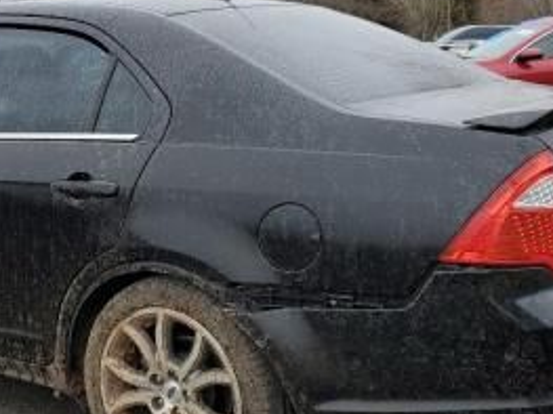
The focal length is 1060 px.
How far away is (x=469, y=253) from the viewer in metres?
2.81

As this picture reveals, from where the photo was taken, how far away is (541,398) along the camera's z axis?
9.37 feet

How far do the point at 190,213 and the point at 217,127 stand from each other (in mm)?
282

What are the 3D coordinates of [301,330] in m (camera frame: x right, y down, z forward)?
(0.07, 0.34, 2.95)

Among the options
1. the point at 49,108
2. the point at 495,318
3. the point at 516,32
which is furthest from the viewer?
the point at 516,32

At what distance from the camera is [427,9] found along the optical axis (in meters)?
54.5

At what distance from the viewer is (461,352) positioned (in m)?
2.84

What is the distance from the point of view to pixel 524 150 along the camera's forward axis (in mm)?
2876

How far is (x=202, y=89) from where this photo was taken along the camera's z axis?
3271 millimetres

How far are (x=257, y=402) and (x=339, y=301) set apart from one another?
0.40 m

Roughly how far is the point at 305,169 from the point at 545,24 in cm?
1192

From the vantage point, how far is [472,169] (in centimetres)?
286

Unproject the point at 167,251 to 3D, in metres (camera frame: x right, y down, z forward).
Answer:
(-0.32, 0.13, 3.12)

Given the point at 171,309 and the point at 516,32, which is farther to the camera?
the point at 516,32

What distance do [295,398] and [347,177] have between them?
2.08 feet

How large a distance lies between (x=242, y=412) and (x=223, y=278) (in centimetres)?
40

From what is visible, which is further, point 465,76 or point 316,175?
point 465,76

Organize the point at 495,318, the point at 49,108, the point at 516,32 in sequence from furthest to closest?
1. the point at 516,32
2. the point at 49,108
3. the point at 495,318

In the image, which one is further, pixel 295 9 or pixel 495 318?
pixel 295 9

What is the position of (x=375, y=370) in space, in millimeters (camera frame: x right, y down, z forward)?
(263, 443, 2902)

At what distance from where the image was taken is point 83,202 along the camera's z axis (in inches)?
130

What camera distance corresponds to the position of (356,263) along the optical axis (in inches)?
114

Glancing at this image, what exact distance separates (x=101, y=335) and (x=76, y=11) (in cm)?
117
